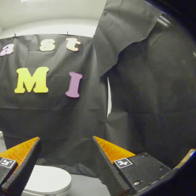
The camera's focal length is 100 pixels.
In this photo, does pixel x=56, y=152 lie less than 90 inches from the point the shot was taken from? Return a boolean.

true

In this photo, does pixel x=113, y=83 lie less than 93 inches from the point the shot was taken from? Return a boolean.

true

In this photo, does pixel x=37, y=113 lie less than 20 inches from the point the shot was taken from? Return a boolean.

false

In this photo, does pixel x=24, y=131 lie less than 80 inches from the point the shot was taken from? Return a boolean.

true

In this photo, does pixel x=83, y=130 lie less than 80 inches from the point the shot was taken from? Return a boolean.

true

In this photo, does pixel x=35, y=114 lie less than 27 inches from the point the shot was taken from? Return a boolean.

false

